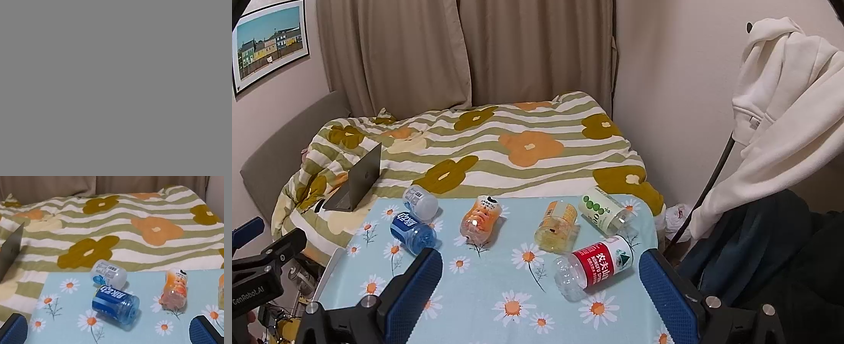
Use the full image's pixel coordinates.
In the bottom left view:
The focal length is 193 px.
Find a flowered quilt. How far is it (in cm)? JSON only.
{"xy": [111, 231], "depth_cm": 99.7}
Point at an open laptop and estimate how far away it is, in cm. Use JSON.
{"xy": [1, 260], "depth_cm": 74.8}
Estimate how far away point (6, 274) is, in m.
0.854
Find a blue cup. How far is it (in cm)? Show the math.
Location: (115, 306)
Edges: (109, 317), (123, 291)
Span in the image = sqrt((123 - 109)^2 + (317 - 291)^2) = 30 px
Real span ≈ 6.3 cm
Distance = focal length * real span / span in the image = 193 * 6.3 / 30 = 40.5 cm
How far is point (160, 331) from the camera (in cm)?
38.3
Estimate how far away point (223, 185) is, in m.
1.180
